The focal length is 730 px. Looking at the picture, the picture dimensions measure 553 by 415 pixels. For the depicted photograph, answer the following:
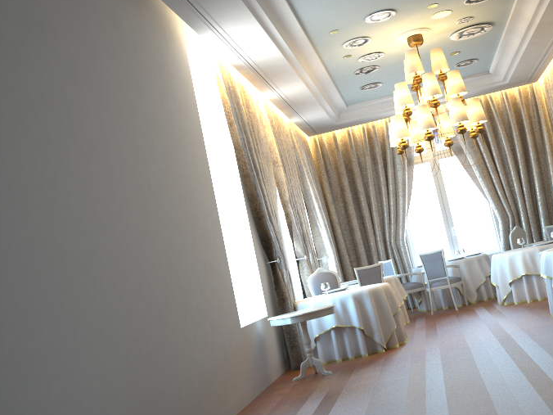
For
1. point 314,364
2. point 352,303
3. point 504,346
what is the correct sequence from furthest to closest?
point 352,303
point 314,364
point 504,346

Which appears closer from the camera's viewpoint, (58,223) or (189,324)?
(58,223)

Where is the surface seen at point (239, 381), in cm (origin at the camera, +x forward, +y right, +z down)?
(752, -38, 178)

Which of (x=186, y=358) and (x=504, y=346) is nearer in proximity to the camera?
(x=186, y=358)

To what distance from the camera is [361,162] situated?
15.8 meters

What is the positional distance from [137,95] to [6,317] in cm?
305

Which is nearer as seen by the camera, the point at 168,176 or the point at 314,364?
the point at 168,176

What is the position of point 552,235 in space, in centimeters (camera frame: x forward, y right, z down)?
(1202, 461, 46)

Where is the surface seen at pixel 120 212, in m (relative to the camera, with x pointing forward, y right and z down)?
(5.49, -1.17, 0.04)

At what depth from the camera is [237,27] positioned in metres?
8.15

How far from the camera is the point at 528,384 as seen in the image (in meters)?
5.72

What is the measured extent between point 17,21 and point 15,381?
2219mm

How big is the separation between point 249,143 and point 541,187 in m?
7.65

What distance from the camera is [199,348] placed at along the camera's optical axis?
21.5 feet

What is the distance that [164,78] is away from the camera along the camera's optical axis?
7.29 meters

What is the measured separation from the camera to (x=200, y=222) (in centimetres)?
742

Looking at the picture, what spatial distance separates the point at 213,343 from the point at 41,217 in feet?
9.87

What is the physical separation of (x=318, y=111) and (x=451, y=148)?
3543mm

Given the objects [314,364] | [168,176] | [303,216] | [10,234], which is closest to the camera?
[10,234]

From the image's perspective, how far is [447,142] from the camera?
1101 centimetres

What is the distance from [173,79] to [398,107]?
160 inches

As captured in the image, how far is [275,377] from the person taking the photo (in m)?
9.05

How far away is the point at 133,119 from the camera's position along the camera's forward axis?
618 cm
